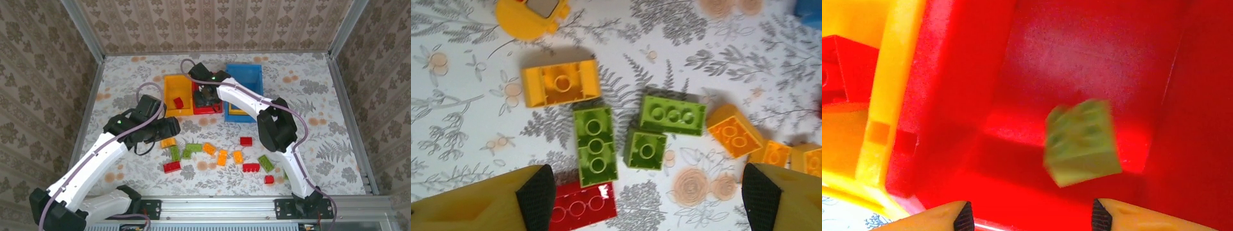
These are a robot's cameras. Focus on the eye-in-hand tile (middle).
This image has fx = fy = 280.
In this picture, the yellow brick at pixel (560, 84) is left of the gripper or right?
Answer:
Left.
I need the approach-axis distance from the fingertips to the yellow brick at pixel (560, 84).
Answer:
Around 128 mm.
